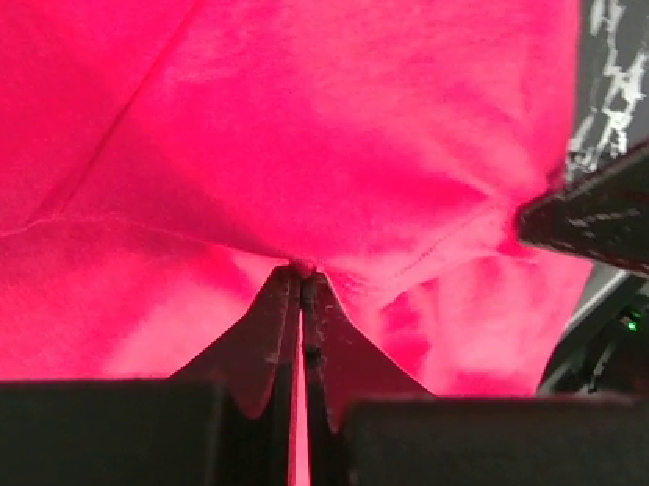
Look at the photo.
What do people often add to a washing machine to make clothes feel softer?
Fabric softener
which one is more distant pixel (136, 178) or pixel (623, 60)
Pixel (623, 60).
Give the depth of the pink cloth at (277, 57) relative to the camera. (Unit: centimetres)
The depth is 13.7 cm.
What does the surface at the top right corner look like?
It is dark grey or black with white, jagged streaks on it.
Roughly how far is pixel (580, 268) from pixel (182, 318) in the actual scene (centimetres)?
Just about 19.1 cm.
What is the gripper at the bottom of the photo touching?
The tips of its jaws are at a fold of the bright pinkish-red fabric.
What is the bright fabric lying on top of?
The bright fabric is lying on a dark surface with white markings.
